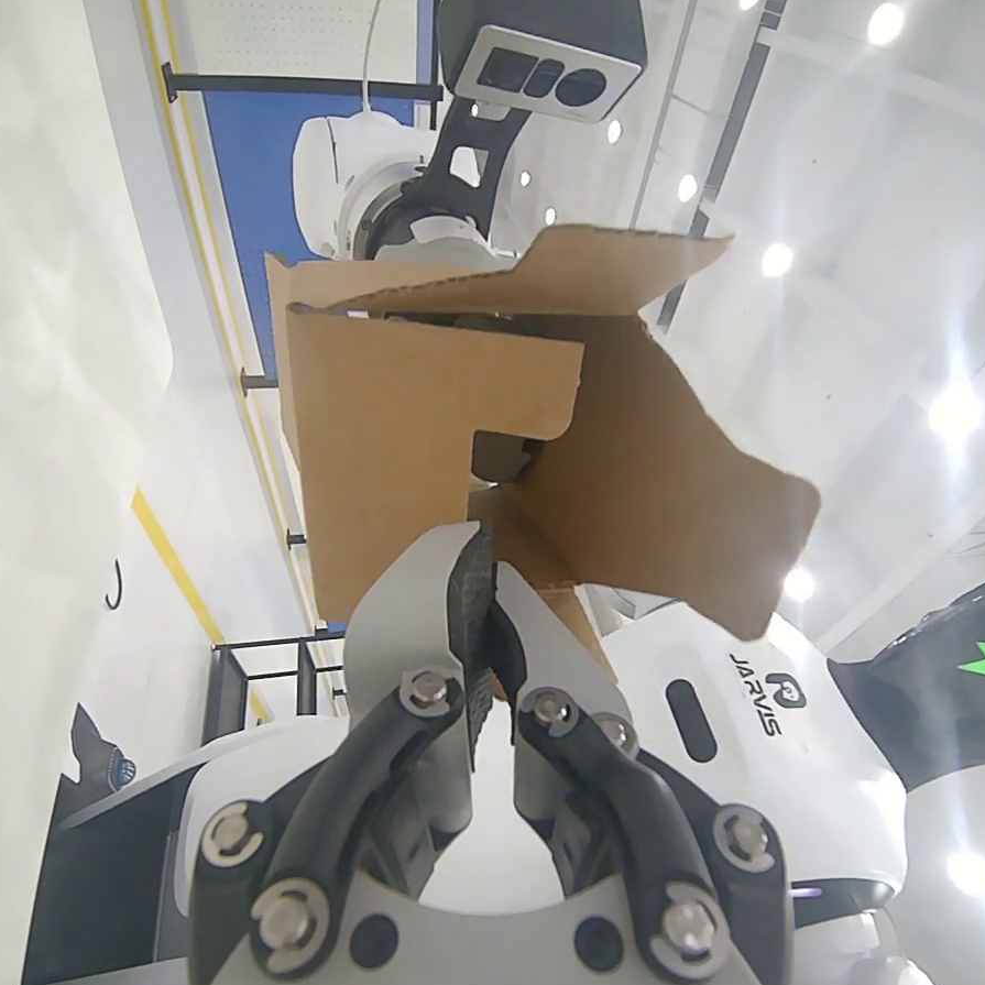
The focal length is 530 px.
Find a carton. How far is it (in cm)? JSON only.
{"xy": [396, 361], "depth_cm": 11.0}
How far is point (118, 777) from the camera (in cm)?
77.3
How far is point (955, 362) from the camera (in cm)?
319.1
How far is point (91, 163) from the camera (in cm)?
38.1
